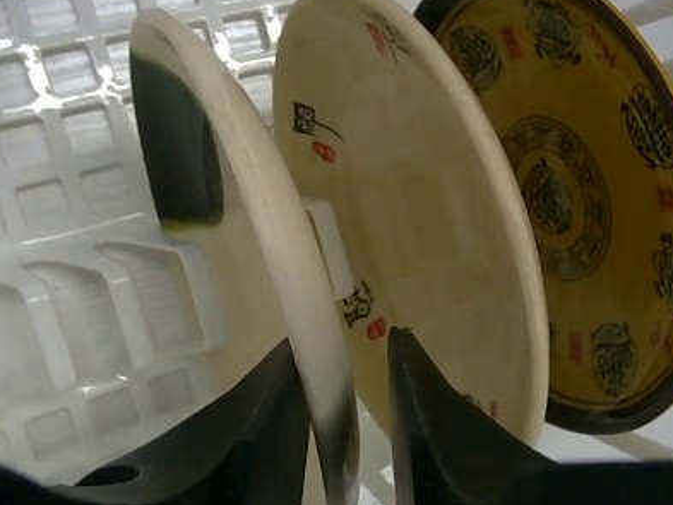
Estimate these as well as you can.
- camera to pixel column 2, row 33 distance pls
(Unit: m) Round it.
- 0.24m
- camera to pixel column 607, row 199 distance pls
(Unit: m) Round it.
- 0.20m
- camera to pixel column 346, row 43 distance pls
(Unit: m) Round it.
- 0.19m
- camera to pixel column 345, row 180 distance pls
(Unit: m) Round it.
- 0.23m
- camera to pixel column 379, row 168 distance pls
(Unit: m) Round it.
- 0.20m
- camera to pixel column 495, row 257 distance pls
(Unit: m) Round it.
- 0.15m
